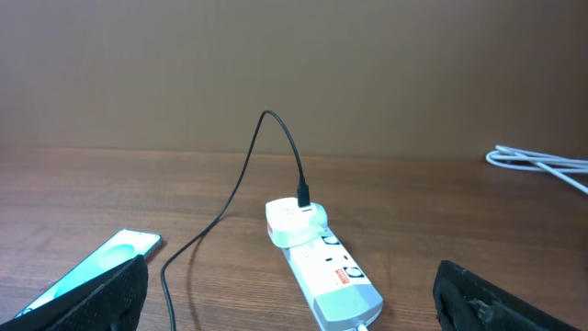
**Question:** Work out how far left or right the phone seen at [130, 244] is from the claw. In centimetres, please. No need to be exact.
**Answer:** Approximately 21 cm left.

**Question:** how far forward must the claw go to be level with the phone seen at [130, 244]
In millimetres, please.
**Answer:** 229 mm.

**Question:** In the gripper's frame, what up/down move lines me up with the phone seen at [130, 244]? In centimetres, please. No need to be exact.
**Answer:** Move the gripper 18 cm down.

